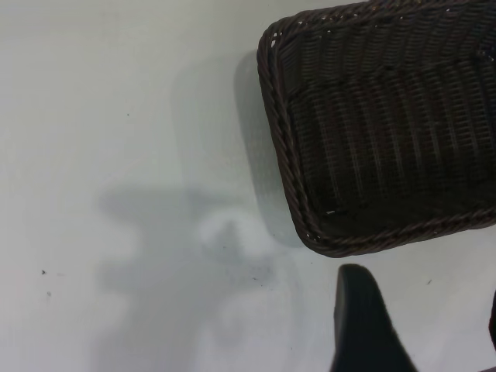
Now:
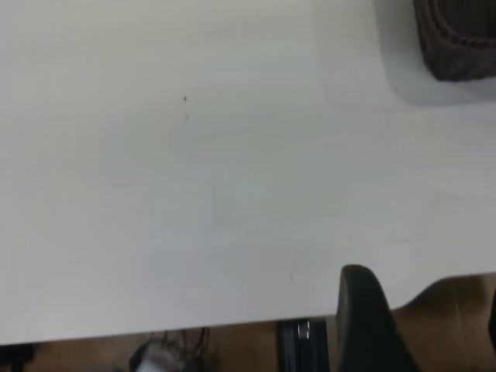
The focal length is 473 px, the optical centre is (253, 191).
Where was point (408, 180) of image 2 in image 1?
[289, 329]
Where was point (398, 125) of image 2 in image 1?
[276, 271]
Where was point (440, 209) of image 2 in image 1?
[321, 354]
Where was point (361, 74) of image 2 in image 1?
[234, 220]
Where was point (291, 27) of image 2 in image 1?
[153, 172]
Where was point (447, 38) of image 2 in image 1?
[316, 240]
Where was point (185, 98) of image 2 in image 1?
[44, 272]
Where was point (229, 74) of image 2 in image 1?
[89, 235]
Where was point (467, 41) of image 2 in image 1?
[335, 244]
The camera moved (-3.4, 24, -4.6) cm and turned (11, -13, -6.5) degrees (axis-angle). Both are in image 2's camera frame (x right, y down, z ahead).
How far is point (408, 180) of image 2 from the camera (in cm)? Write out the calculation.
In image 1: (289, 329)
Lens distortion: small
With the camera's turn undone = (289, 329) rotated by (-11, 13, 6.5) degrees = (385, 454)
Shift in y = 454 - 180 = 274 px
Pixels from centre = 454 - 191 = 263 px
Depth = (focal length * move down - pixels from centre * move ahead) / shift = (473 * 24 - 263 * (-4.6)) / 274 = (11352 - (-1209.8)) / 274 = 12561.8 / 274 = 45.8 cm
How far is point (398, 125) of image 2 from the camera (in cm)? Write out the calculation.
In image 1: (276, 271)
Lens distortion: small
With the camera's turn undone = (276, 271) rotated by (-11, 13, 6.5) degrees = (375, 383)
Shift in y = 383 - 125 = 258 px
Pixels from centre = 383 - 191 = 192 px
Depth = (focal length * move down - pixels from centre * move ahead) / shift = (473 * 24 - 192 * (-4.6)) / 258 = (11352 - (-883.2)) / 258 = 12235.2 / 258 = 47.4 cm
